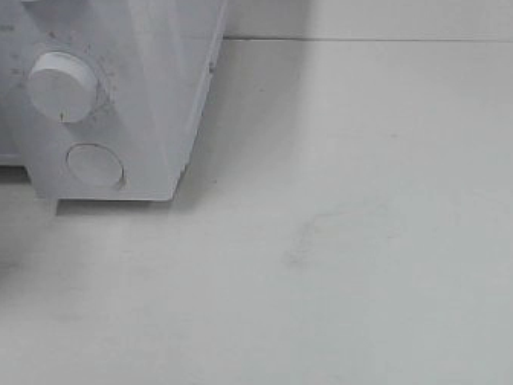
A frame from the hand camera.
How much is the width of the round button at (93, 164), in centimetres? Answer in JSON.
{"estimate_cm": 3.5}

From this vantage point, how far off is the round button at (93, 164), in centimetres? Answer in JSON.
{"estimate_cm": 50.0}

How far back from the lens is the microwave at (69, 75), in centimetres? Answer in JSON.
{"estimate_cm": 43.8}

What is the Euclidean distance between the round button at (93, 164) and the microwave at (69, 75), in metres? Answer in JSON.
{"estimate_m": 0.074}

